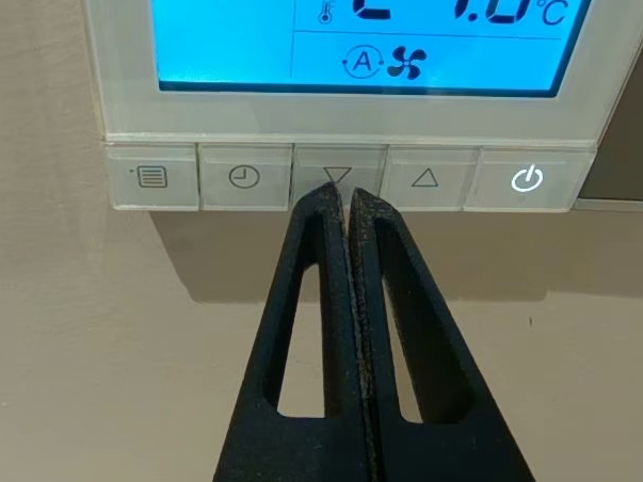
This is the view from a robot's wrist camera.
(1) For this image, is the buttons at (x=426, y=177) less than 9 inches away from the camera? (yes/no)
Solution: Yes
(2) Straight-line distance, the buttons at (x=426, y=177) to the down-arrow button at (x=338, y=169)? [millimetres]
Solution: About 16 millimetres
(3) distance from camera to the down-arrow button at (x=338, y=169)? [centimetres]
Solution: About 12.2 centimetres
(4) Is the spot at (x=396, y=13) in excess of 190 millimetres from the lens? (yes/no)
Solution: No
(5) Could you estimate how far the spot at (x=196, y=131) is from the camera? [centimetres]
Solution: About 11.4 centimetres
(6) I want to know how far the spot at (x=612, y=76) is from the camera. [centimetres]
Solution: About 11.4 centimetres
